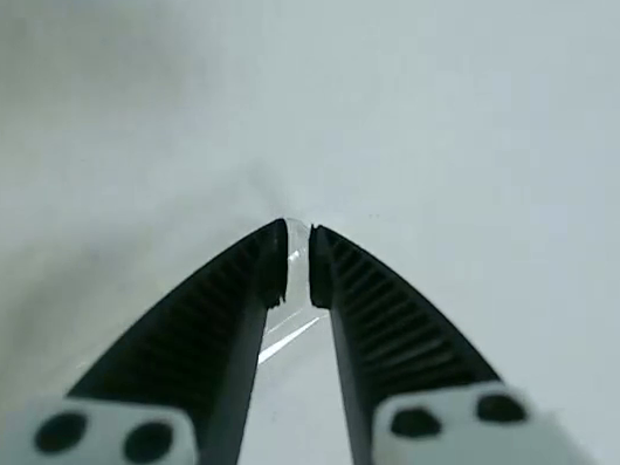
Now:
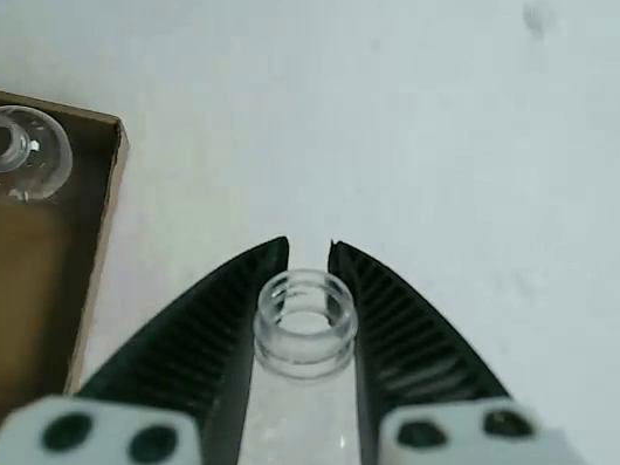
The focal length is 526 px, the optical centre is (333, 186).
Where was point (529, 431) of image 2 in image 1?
on the gripper
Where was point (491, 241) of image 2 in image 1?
[479, 318]
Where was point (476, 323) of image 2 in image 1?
hidden
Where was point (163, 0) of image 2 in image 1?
out of view
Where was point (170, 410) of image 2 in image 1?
on the gripper
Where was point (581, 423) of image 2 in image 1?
out of view
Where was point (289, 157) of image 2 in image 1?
[229, 104]
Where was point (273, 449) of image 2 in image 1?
out of view
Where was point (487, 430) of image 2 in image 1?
on the gripper
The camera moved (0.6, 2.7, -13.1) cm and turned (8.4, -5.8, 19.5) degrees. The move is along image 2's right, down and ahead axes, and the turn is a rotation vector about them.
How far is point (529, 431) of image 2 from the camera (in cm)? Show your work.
In image 1: it moves with the camera, so can't triangulate
Depth ~ 7.5 cm
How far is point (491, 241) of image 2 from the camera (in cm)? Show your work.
In image 1: (479, 318)
Lens distortion: small
Corrected for the turn = (479, 318) rotated by (-8.4, 5.8, -19.5) degrees = (598, 337)
Disparity in x = 598 - 491 = 107 px
Pixels from centre = 598 - 333 = 265 px
Depth = (focal length * move right - pixels from centre * move ahead) / disparity = (526 * 0.6 - 265 * (-13.1)) / 107 = (315.6 - (-3471.5)) / 107 = 3787.1 / 107 = 35.4 cm
